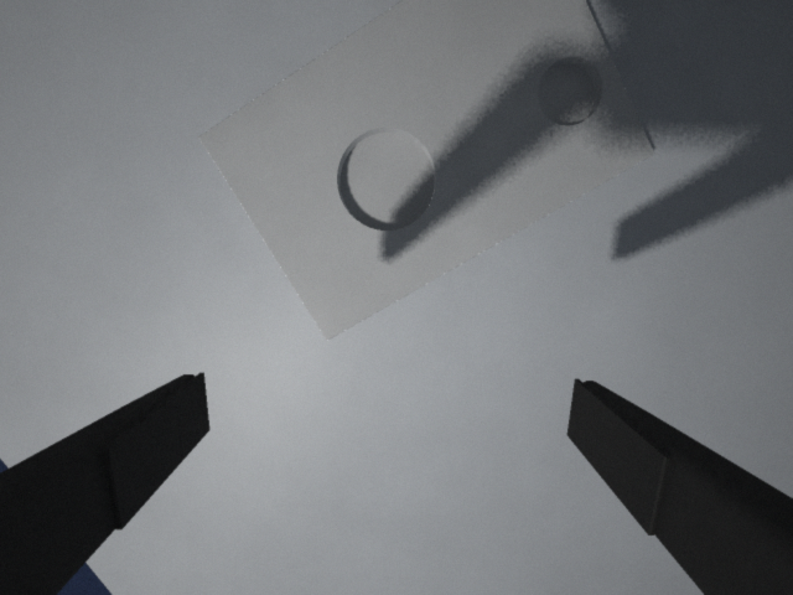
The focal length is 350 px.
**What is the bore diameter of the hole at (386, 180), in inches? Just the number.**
1.9

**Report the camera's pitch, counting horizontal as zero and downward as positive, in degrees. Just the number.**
81

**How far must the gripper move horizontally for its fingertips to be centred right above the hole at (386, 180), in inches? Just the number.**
3.0

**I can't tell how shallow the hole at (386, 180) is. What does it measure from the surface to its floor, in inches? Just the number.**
0.3

